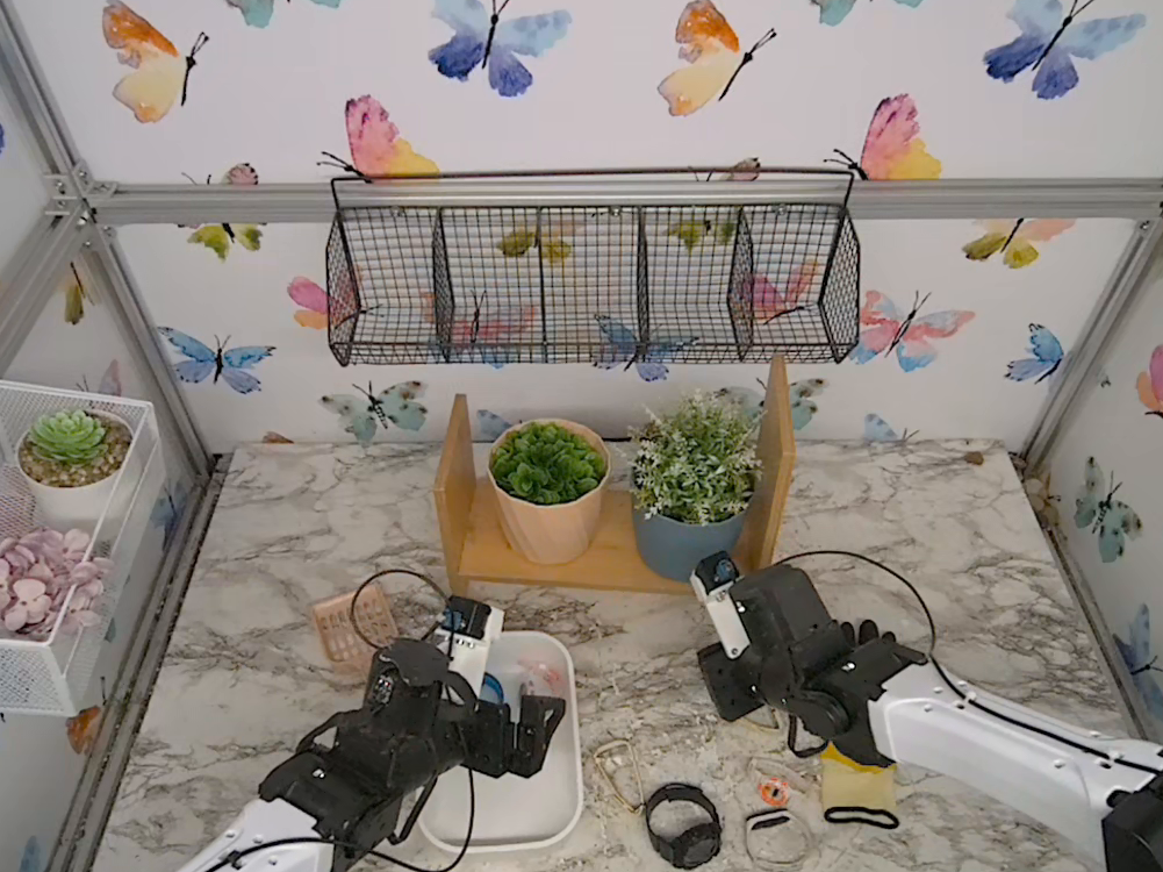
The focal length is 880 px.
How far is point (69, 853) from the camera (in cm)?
93.5
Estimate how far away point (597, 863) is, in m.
0.880
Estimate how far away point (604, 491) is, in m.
0.945
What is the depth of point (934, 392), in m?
1.173
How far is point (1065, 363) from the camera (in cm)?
114.2
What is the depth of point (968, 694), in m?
0.579
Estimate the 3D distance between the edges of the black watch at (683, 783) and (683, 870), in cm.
8.9
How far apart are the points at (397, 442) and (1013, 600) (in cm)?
83.9
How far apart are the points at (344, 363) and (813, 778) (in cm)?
67.7
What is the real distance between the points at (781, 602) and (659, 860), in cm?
33.6
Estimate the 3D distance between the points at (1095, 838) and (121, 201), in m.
1.043
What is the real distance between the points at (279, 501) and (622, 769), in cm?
59.6
